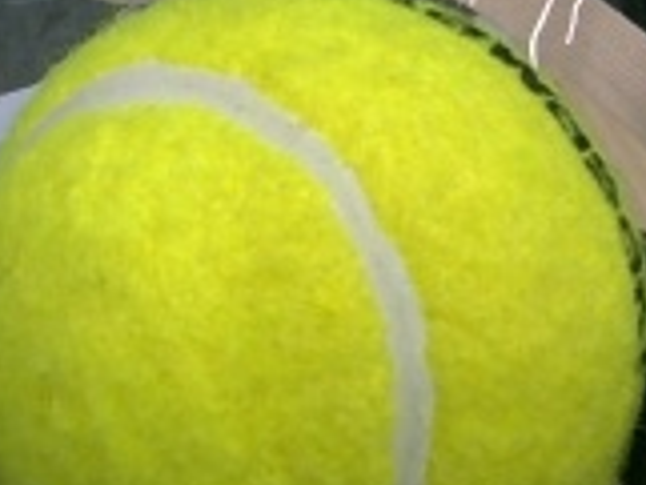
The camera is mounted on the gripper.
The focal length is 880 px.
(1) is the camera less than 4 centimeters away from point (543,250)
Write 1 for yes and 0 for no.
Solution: 0
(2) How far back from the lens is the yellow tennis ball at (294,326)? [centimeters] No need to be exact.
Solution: The estimated depth of the yellow tennis ball at (294,326) from the camera is 6 centimeters.
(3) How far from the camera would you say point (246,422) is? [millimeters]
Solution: Point (246,422) appears at a camera distance of 64 millimeters.
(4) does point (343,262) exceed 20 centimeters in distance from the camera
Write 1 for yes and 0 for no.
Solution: 0
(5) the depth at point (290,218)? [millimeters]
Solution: The distance between the lens and point (290,218) is 65 millimeters.
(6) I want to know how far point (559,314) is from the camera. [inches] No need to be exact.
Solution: The estimated depth of point (559,314) from the camera is 3 inches.
